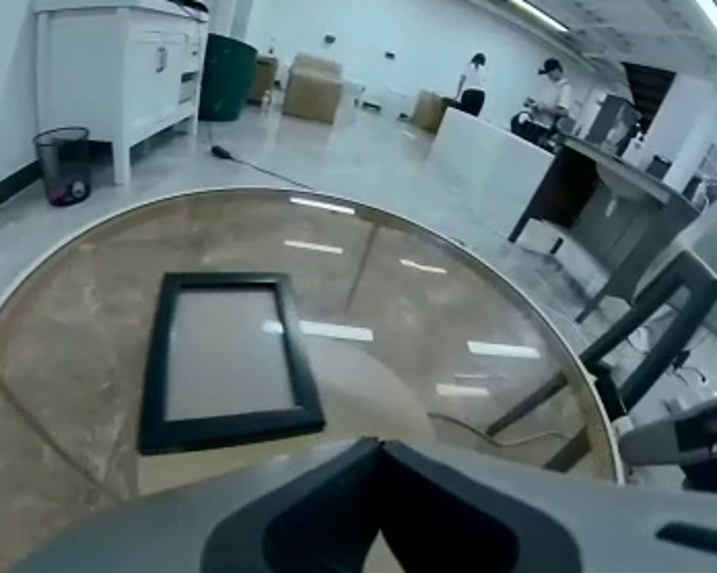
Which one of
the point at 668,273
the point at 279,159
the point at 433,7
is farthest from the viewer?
the point at 433,7

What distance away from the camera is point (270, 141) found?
216.9 centimetres

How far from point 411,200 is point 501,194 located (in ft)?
4.082

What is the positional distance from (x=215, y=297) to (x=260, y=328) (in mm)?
51

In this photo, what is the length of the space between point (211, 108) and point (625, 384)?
291.0 centimetres

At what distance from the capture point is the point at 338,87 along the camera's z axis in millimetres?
2985

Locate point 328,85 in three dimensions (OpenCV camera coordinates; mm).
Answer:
(-332, -2104, 2948)

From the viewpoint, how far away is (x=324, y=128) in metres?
2.964

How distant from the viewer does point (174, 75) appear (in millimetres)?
1349

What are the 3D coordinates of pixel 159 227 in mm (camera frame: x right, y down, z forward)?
(-241, -71, 344)

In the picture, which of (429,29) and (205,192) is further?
(429,29)

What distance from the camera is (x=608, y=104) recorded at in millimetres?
3971

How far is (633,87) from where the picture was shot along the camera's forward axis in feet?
12.602

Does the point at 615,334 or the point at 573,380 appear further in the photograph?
the point at 615,334

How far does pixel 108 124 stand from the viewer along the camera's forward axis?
1032 millimetres

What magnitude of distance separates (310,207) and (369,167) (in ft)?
6.332

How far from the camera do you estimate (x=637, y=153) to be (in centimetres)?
107.1

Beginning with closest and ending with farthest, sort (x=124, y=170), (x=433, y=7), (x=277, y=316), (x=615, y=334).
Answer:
(x=277, y=316), (x=615, y=334), (x=124, y=170), (x=433, y=7)

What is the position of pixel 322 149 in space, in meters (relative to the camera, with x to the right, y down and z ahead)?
(-0.289, -1.071, 2.325)

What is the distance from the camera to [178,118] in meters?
1.593

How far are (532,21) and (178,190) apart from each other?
19.983 feet

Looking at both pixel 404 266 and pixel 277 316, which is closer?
pixel 277 316

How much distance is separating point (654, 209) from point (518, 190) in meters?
1.611
